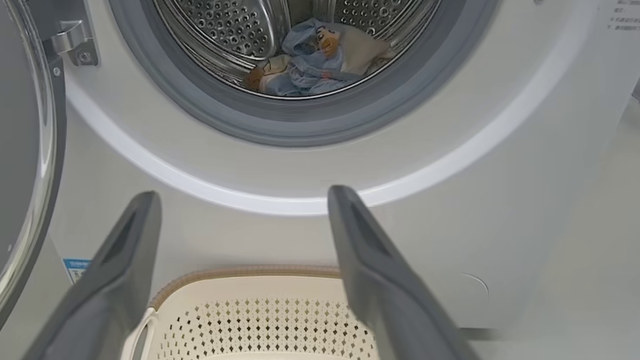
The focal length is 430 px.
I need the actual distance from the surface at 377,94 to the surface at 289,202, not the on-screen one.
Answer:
150 mm or so.
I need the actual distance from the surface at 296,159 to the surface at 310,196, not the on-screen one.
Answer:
47 mm or so.
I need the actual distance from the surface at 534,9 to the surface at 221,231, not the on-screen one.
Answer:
368 mm or so.
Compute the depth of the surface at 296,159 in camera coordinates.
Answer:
It's about 465 mm away.
